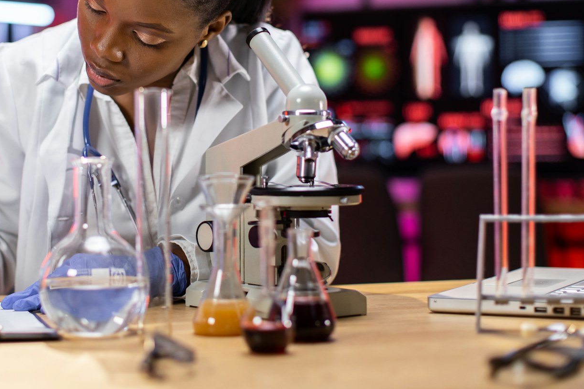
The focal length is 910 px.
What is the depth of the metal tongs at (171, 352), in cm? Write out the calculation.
Endpoints: (153, 343), (194, 360)
Actual size ≈ 4.7 cm
Size in the image = √((194 − 153)² + (360 − 343)²) = 44 px
Distance = focal length × actual size / size in the image = 910 × 4.7 / 44 = 97.2 cm
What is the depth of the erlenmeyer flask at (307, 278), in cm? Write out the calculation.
Endpoints: (289, 228), (319, 341)
Actual size ≈ 13.7 cm
Size in the image = √((319 − 289)² + (341 − 228)²) = 117 px
Distance = focal length × actual size / size in the image = 910 × 13.7 / 117 = 106.6 cm
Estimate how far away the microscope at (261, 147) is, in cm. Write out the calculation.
Endpoints: (252, 28), (261, 282)
Actual size ≈ 35.0 cm
Size in the image = √((261 − 252)² + (282 − 28)²) = 254 px
Distance = focal length × actual size / size in the image = 910 × 35.0 / 254 = 125.4 cm
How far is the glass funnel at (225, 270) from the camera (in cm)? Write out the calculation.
Endpoints: (226, 172), (219, 336)
Actual size ≈ 19.6 cm
Size in the image = √((226 − 219)² + (336 − 172)²) = 164 px
Distance = focal length × actual size / size in the image = 910 × 19.6 / 164 = 108.8 cm
